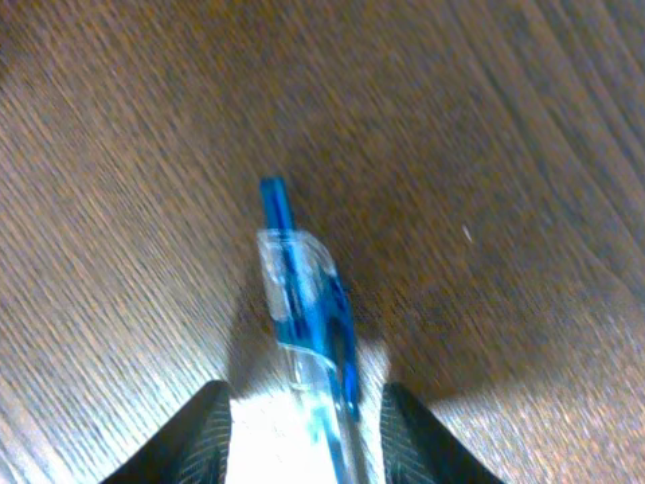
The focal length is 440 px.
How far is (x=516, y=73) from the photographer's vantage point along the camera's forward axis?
87 mm

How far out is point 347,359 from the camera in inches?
3.77

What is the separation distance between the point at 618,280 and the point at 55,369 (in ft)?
0.43

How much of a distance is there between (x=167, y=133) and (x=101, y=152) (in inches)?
0.63

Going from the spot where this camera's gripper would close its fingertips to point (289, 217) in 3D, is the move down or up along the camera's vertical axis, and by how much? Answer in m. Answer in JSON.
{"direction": "up", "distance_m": 0.040}

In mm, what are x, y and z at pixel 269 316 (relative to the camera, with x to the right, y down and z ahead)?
(-12, 17, 99)

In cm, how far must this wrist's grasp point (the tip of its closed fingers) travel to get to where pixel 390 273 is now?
3.3

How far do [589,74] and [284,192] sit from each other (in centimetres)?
6.4

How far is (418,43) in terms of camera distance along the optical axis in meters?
0.09

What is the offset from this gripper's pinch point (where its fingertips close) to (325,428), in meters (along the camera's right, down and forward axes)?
(0.004, 0.007, 0.003)

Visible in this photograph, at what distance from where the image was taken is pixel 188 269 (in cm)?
9.8

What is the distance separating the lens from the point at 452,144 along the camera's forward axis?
0.294 feet

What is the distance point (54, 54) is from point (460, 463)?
11.0cm

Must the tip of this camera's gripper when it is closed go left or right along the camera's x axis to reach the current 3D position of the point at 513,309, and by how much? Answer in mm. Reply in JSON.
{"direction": "right", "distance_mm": 45}

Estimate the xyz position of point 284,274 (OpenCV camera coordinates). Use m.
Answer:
(-0.008, 0.007, 0.087)

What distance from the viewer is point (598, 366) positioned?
0.10 metres

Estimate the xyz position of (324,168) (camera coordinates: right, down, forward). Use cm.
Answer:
(0.0, -1.5, 9.2)

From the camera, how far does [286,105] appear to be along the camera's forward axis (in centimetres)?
9.1

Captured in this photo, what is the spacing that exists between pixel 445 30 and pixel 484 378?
2.90 inches

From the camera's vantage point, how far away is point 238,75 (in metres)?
0.09

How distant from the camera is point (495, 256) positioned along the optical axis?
9.3 centimetres

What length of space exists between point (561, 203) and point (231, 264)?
2.77 inches
